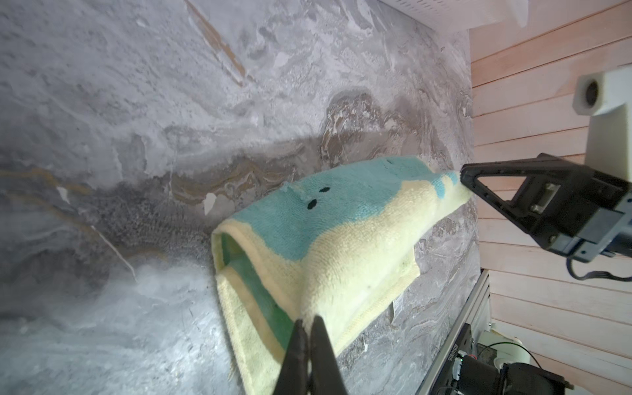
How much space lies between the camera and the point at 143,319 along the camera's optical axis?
0.118 metres

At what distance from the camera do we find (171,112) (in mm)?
125

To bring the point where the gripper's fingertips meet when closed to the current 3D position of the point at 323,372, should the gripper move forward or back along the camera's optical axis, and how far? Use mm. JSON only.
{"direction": "back", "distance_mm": 30}

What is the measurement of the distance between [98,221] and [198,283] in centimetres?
5.8

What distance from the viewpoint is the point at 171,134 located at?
4.93 inches

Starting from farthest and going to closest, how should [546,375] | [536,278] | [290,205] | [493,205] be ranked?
[536,278]
[546,375]
[493,205]
[290,205]

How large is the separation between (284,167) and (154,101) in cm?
8.9

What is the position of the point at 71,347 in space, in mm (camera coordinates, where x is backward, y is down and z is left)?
(-100, 61, 109)

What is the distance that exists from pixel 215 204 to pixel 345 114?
15.1 cm

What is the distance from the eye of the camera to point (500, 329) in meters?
0.651

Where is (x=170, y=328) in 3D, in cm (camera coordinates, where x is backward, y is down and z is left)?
(-12.6, 6.7, 8.0)

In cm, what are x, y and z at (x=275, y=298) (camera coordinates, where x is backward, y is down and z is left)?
(-10.4, 4.2, 1.7)

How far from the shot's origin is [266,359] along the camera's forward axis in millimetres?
163

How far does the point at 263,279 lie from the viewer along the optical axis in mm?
110

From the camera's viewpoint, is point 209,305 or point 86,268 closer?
point 86,268

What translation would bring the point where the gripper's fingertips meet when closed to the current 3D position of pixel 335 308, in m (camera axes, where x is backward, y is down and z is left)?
(-0.004, -0.007, -0.012)

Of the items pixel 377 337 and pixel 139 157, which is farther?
pixel 377 337

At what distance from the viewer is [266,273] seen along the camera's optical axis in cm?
11.2

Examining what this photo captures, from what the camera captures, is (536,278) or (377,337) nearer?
(377,337)

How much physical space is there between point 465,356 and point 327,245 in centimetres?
50.0

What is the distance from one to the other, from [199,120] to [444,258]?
1.432ft

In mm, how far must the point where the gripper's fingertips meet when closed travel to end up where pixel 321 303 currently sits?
12

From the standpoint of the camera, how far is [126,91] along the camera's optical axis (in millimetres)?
112

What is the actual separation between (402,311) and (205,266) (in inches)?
10.68

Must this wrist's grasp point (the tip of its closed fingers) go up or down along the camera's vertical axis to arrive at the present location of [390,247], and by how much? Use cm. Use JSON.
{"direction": "up", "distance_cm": 2.5}

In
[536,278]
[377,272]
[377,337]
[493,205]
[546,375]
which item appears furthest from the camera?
[536,278]

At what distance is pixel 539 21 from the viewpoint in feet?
1.506
